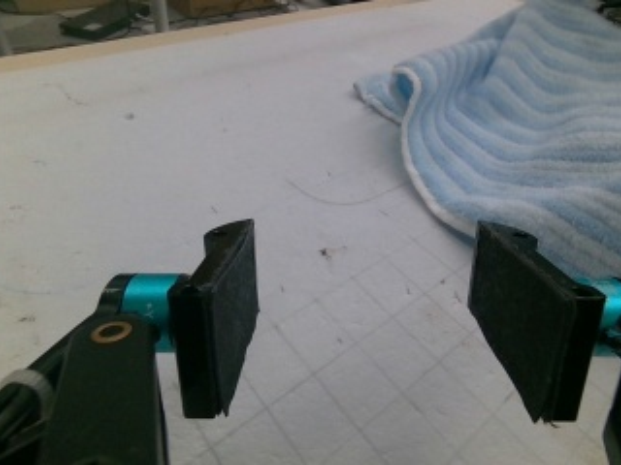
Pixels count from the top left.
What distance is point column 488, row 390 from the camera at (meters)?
0.143 meters.
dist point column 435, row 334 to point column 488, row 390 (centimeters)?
2.6 centimeters.
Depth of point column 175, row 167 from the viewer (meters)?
0.221 meters.
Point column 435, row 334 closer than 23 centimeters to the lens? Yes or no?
Yes.
